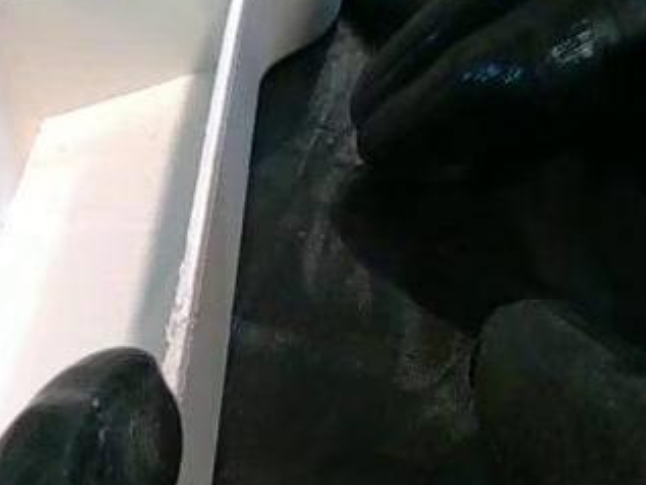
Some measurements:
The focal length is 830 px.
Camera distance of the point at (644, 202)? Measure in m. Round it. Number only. 0.17
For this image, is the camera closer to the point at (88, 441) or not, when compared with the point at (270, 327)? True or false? True
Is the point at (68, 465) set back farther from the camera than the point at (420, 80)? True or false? False
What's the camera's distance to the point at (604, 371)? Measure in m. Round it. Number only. 0.08
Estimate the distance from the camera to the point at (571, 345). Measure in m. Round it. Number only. 0.09
